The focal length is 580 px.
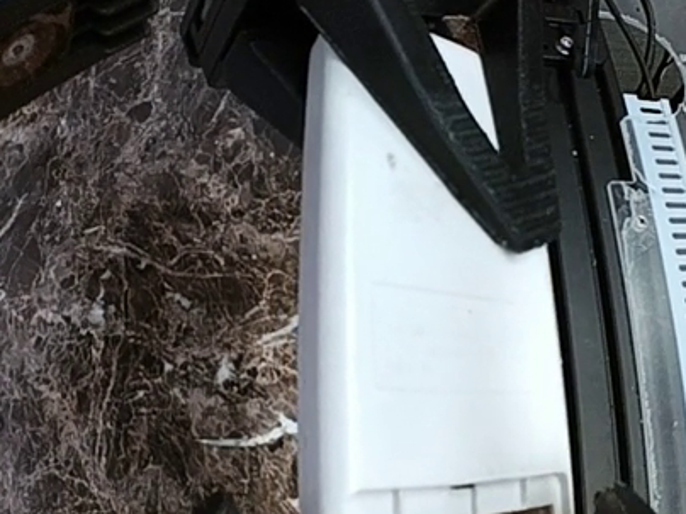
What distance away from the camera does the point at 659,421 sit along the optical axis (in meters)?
0.287

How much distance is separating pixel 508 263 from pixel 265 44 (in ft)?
0.239

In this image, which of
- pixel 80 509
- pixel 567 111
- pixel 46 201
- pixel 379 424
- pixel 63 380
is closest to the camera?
pixel 379 424

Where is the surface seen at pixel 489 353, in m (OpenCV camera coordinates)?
(0.026, 0.018, 0.103)

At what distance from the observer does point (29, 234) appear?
1.060ft

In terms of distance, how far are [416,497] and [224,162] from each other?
0.930ft

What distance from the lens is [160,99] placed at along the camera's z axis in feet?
1.176

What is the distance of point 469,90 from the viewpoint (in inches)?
4.76

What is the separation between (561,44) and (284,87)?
30.9 cm

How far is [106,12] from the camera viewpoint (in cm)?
9.2

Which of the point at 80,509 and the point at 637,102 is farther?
the point at 637,102

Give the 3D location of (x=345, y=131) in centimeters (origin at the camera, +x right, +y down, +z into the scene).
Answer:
(0.0, -2.3, 10.6)

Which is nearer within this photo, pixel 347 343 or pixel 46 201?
pixel 347 343

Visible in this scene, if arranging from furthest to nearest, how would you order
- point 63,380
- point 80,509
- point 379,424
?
point 63,380 > point 80,509 > point 379,424

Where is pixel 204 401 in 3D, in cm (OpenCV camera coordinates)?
(-7.3, 7.5, 29.3)

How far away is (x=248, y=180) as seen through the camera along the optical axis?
1.111ft

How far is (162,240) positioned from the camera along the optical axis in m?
0.324

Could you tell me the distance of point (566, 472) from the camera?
0.335 ft

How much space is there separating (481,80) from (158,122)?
27.6cm

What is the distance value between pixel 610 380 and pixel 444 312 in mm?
247

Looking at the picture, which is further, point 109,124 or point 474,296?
point 109,124

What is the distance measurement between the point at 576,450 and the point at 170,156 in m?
0.289

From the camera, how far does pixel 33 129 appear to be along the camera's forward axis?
350 mm
